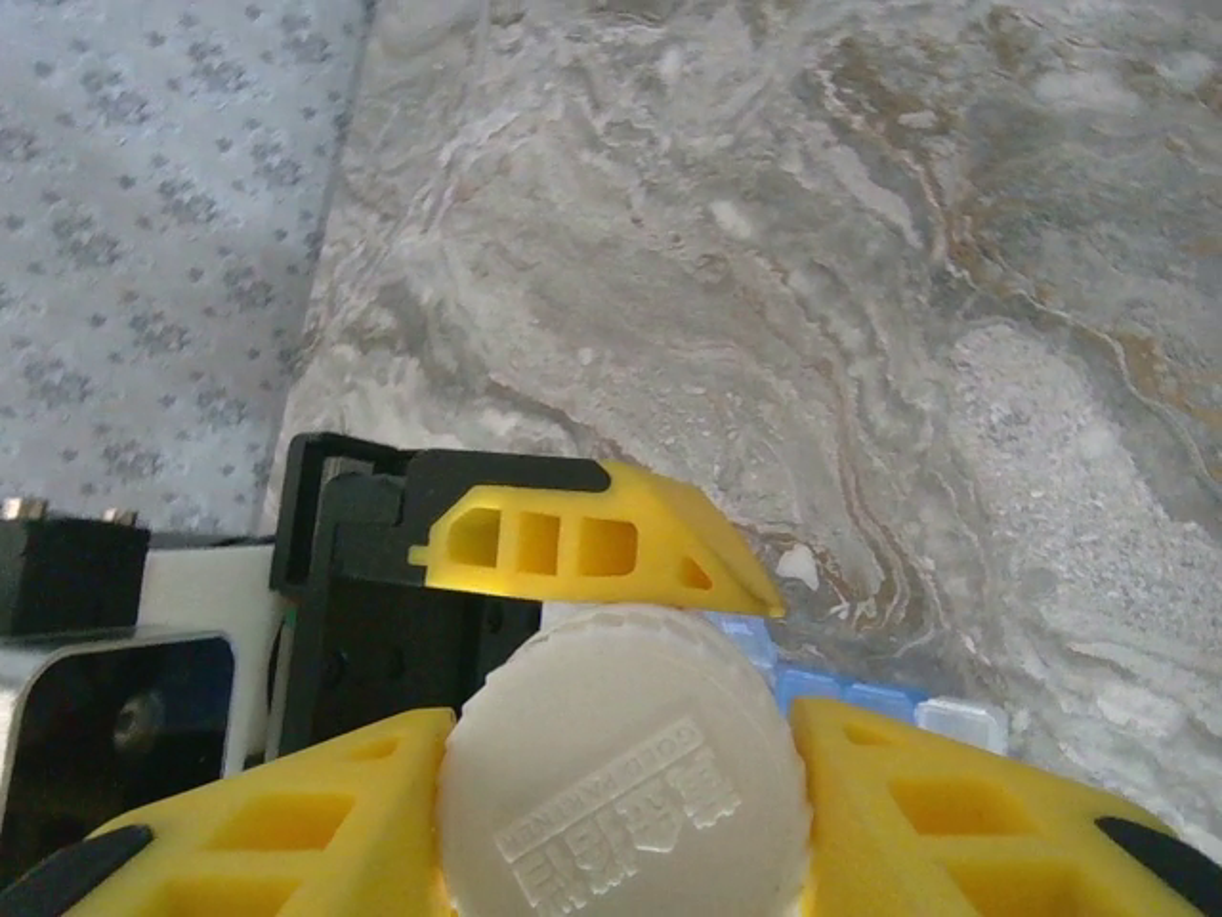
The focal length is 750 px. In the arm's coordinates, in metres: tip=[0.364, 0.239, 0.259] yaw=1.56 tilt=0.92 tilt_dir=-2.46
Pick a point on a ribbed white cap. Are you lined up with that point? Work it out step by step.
Ribbed white cap: at (615, 736)
Spot straight below the gripper: (622, 741)
Offset right in the image ≈ 0.008 m
Offset up in the image ≈ 0.003 m
Image right, in the arm's axes = (cos(yaw), sin(yaw)) = (cos(1.56), sin(1.56)) = (0.011, 1.000)
Image up, in the arm's axes = (-sin(yaw), cos(yaw)) = (-1.000, 0.011)
Move = offset right · image right + offset up · image up = 0.008 · (0.011, 1.000) + 0.003 · (-1.000, 0.011) = (-0.003, 0.008) m
Target = tip + move = (0.364, 0.239) + (-0.003, 0.008) = (0.361, 0.247) m
Distance to move = √((-0.003)² + 0.008²) = 0.009 m
Lined up (within 0.02 m)? 0.009 < 0.02, so yes
